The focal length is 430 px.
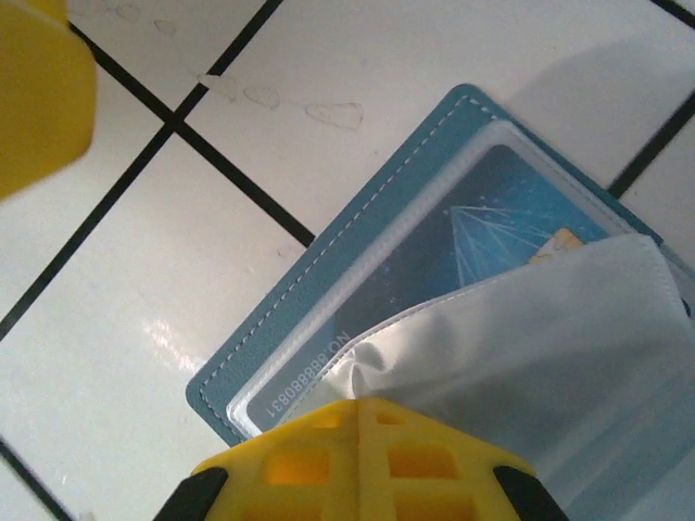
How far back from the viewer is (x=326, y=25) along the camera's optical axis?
0.11m

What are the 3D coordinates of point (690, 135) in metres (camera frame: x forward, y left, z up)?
(0.099, -0.080, 0.030)

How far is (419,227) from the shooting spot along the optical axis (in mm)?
99

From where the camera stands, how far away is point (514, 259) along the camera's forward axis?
9.5 centimetres

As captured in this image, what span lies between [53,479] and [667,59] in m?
0.19

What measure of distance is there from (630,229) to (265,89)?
0.10m

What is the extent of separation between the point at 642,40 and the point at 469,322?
8.0 centimetres

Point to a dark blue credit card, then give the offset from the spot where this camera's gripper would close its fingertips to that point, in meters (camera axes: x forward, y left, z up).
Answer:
[478, 243], offset (0.004, -0.028, 0.039)

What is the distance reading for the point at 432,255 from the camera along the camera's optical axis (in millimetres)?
98

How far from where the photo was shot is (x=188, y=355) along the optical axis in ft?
0.37

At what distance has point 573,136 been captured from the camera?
4.04 inches

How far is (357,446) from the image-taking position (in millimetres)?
69

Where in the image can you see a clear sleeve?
(544, 335)

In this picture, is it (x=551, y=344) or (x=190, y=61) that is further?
(x=190, y=61)

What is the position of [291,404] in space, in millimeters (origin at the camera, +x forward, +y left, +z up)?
(100, 13, -32)

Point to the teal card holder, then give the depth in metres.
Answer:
[325,261], 0.103 metres

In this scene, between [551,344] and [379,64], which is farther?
[379,64]

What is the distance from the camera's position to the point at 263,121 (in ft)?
0.37

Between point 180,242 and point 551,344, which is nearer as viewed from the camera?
point 551,344

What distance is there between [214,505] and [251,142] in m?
0.09
